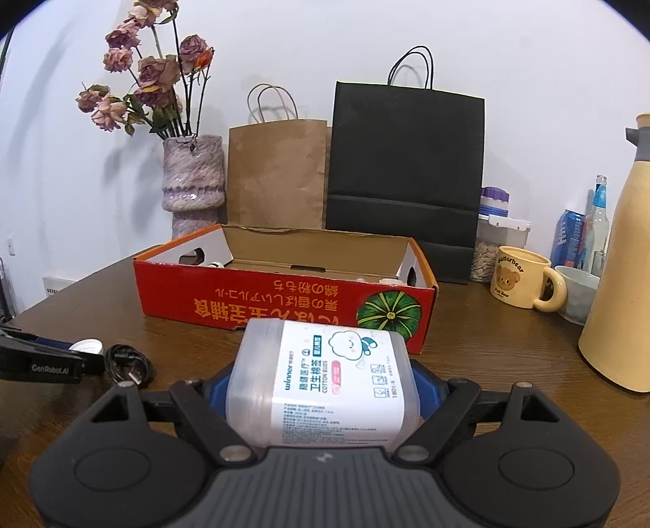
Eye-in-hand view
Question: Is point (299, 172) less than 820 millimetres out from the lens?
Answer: Yes.

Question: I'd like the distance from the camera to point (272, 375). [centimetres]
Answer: About 11.4 centimetres.

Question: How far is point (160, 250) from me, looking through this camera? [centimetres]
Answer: It's about 34.9 centimetres away.

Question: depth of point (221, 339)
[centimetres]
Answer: The camera is 29.5 centimetres from point (221, 339).

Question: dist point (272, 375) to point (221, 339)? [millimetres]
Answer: It comes to 201 millimetres.

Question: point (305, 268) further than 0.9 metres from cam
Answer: No.

